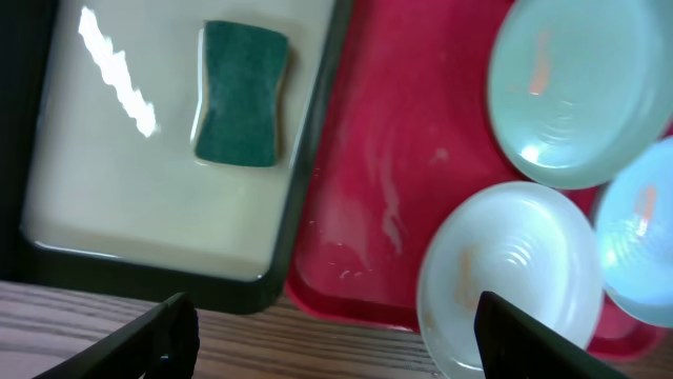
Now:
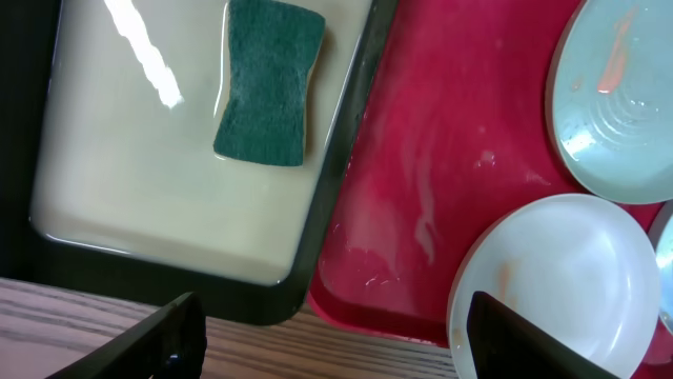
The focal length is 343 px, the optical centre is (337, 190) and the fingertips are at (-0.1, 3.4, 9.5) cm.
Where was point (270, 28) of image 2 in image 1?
[241, 48]
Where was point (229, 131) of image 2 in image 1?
[208, 137]
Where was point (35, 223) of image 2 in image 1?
[26, 232]
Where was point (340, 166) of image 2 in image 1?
[309, 165]
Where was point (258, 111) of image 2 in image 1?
[233, 119]
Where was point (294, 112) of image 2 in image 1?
[266, 119]
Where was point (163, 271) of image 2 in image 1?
[150, 271]
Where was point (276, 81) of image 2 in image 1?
[248, 93]
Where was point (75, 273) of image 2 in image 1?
[65, 275]
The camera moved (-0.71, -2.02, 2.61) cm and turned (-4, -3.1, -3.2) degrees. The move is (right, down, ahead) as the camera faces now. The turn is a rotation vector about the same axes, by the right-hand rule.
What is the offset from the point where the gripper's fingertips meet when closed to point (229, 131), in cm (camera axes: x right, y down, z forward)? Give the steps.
Match in image 1: (208, 137)
Lens distortion: small
Corrected for the turn = (208, 137) rotated by (4, 3.1, 3.2) degrees = (231, 107)
Disparity in y = 107 - 131 = -24 px
Pixels from centre = 107 - 190 = -83 px
Depth = (focal length · move down - pixels from centre · move ahead) / disparity = (343 · (-2.02) - (-83) · 2.61) / (-24) = (-692.86 - (-216.63)) / (-24) = -476.23 / (-24) = 19.8 cm
Right of the camera = (x - centre x) · depth / focal length = (229 - 337) · 19.8 / 343 = -6.2 cm
Down from the camera = (y - centre y) · depth / focal length = (131 - 190) · 19.8 / 343 = -3.4 cm
Offset = (right, down, depth) - fingertips = (-6.2, -3.4, 19.8) - (-0.1, 3.4, 9.5) = (-6.1, -6.8, 10.3) cm
Between the fingers? no
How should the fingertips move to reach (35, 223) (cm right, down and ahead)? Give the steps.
Match in image 1: (26, 232)
Lens distortion: small
Corrected for the turn = (26, 232) rotated by (4, 3.1, 3.2) degrees = (58, 190)
Disparity in y = 190 - 223 = -33 px
Pixels from centre = 190 - 190 = 0 px
Depth = (focal length · move down - pixels from centre · move ahead) / disparity = (343 · (-2.02) - 0 · 2.61) / (-33) = (-692.86 - 0) / (-33) = -692.86 / (-33) = 21.0 cm
Right of the camera ≈ -18.8 cm
Down from the camera ≈ 2.1 cm
Offset = (right, down, depth) - fingertips = (-18.8, 2.1, 21.0) - (-0.1, 3.4, 9.5) = (-18.7, -1.3, 11.5) cm
Between the fingers? no
